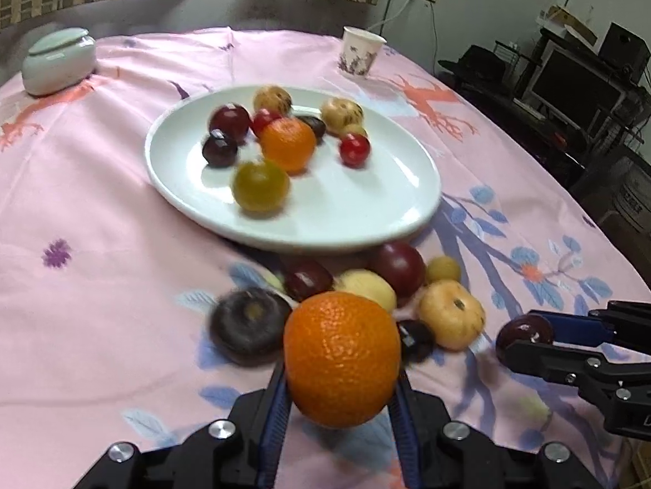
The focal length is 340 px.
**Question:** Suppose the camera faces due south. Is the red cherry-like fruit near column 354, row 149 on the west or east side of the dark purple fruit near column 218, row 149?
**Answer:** west

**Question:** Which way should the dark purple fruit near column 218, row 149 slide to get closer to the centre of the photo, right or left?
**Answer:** right

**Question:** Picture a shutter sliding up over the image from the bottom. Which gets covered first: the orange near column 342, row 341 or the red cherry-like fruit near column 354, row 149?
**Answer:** the orange

